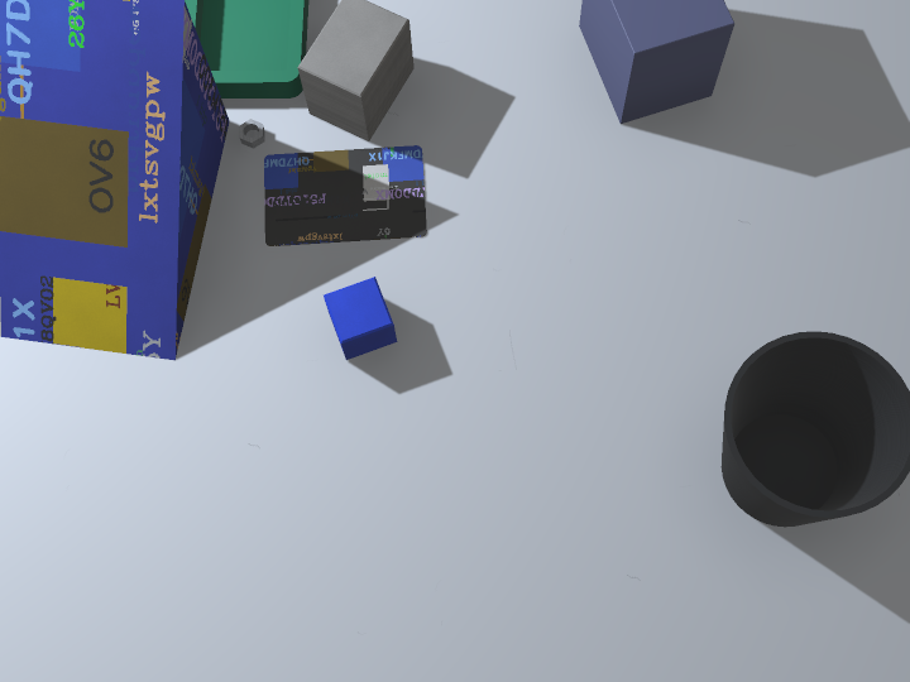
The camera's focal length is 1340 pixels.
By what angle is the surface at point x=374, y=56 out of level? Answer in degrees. 1 degree.
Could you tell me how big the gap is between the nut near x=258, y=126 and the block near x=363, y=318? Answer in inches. 4.2 inches.
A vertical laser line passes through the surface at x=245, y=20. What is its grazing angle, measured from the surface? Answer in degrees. 90 degrees.
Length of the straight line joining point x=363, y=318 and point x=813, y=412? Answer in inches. 8.9 inches.
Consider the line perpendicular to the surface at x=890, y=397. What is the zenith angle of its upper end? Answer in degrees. 81 degrees.
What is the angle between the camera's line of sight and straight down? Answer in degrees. 19 degrees.
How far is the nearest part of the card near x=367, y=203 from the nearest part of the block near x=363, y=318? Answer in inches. 1.3 inches.
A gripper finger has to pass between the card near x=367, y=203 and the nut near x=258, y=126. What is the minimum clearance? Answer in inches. 0.3 inches.
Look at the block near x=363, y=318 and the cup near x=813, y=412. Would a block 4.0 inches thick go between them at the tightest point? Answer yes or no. Yes.
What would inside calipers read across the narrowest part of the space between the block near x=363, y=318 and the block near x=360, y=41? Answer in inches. 3.5 inches.
